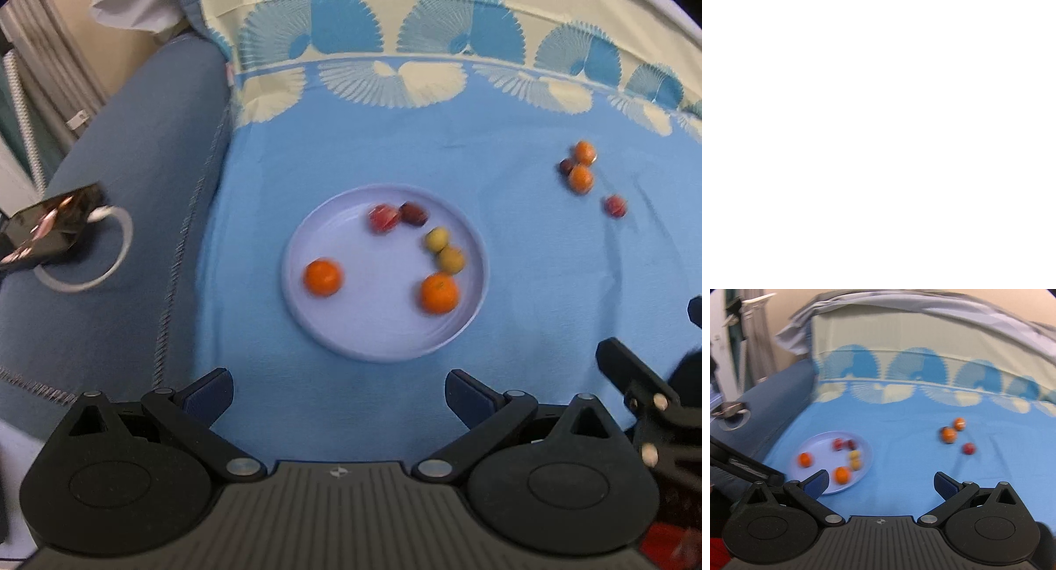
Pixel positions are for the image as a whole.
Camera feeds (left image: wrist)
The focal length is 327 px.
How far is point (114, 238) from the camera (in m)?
0.227
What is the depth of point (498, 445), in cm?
6.7
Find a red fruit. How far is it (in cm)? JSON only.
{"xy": [615, 206], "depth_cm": 31.6}
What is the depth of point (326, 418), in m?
0.273
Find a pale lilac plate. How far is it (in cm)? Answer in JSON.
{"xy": [376, 338], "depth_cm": 29.9}
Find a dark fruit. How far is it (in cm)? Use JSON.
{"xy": [414, 214], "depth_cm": 34.0}
